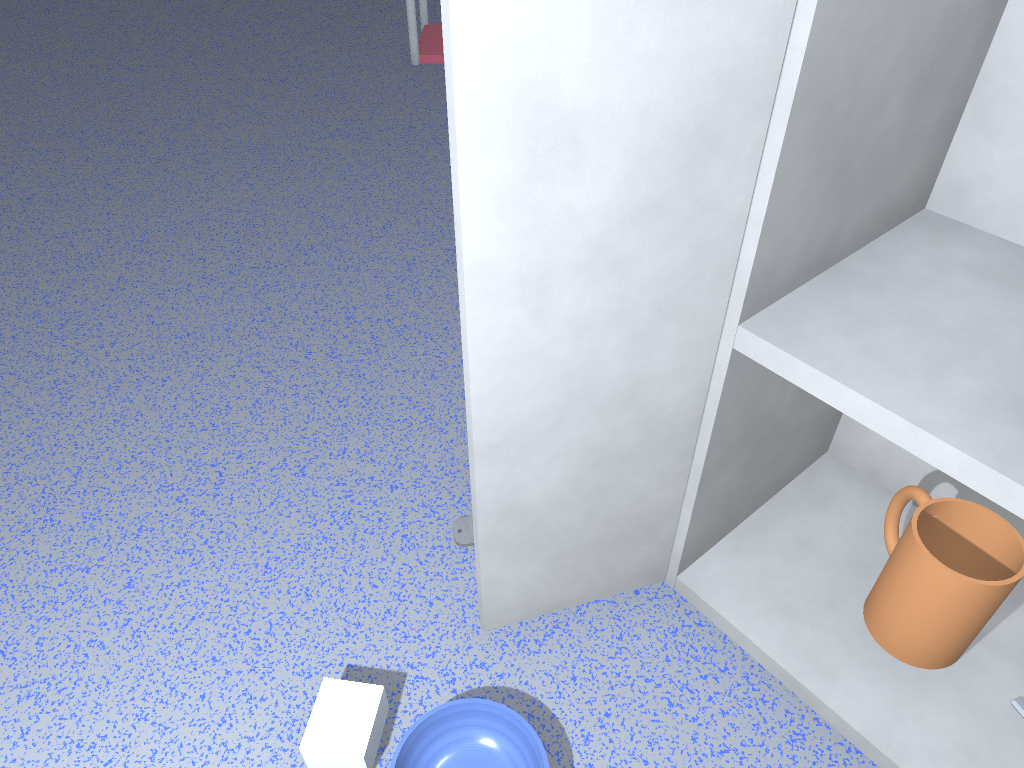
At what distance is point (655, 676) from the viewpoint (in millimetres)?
524

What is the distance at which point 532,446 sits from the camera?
17.03 inches

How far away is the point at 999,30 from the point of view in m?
0.429

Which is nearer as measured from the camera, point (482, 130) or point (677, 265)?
point (482, 130)

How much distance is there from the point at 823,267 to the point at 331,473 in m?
0.439

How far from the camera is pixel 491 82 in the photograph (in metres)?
0.289

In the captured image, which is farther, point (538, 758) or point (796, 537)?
point (796, 537)

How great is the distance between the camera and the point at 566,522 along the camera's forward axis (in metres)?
0.491

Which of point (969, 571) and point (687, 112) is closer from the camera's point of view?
point (687, 112)

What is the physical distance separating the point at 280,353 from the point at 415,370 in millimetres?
149

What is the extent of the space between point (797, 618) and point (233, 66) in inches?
56.20

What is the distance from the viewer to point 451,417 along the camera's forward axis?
72.1 cm

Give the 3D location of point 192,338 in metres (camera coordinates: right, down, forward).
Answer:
(-0.349, -0.050, 0.815)

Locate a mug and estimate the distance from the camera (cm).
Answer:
(932, 595), 46.8 cm

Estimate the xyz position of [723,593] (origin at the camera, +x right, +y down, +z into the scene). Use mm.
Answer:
(157, 156, 556)

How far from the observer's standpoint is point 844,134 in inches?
14.75

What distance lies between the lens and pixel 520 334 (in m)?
0.375

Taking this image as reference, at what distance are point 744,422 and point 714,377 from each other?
0.068 m
